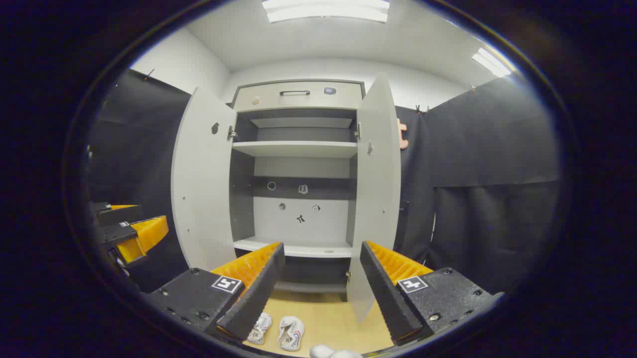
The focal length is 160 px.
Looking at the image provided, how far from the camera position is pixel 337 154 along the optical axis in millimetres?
703

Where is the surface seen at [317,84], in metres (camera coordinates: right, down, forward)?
(-0.007, -0.443, 0.522)

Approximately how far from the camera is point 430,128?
1.001 meters

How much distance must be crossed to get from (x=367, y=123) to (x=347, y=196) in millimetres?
465

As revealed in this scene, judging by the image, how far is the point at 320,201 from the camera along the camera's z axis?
801 mm

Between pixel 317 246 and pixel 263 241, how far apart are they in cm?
25.7

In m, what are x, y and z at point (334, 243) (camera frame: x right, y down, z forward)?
(0.072, 0.343, 0.734)

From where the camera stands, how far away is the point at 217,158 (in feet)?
1.480

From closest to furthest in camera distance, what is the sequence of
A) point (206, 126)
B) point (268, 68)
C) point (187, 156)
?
point (187, 156) < point (206, 126) < point (268, 68)

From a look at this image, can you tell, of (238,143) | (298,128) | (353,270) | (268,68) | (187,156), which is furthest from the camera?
(268,68)

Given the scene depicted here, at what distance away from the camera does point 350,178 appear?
2.490 ft

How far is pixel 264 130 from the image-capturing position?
2.633 feet

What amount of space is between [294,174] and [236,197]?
32.1 cm

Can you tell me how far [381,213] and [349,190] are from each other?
1.587ft

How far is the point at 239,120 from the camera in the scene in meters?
0.564

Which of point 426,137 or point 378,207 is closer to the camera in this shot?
point 378,207

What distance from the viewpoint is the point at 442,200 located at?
2.956 feet

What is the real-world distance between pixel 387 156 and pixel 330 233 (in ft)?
2.036

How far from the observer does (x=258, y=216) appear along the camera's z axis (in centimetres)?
80.0

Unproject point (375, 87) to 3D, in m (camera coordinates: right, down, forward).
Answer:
(0.151, -0.290, 0.334)

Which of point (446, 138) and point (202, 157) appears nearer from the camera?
point (202, 157)

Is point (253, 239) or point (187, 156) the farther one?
point (253, 239)

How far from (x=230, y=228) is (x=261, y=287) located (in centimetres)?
55.3
